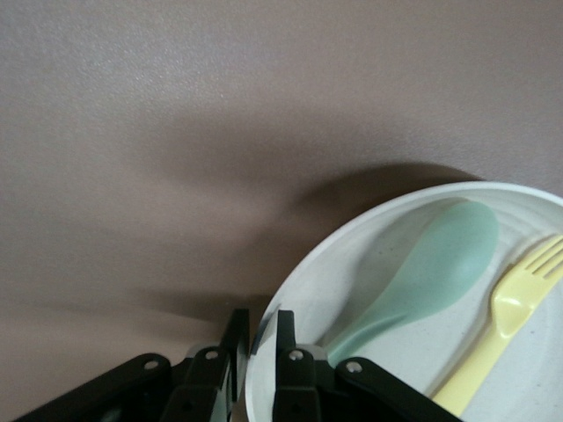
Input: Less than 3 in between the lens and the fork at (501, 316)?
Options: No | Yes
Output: No
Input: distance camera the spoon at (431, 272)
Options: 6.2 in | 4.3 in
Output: 6.2 in
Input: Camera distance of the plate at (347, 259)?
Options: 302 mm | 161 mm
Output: 161 mm
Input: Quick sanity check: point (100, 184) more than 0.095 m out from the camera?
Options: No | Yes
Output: Yes
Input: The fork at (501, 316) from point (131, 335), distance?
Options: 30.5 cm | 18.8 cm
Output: 18.8 cm
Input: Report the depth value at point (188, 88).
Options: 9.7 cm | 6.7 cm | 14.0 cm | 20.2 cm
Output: 14.0 cm
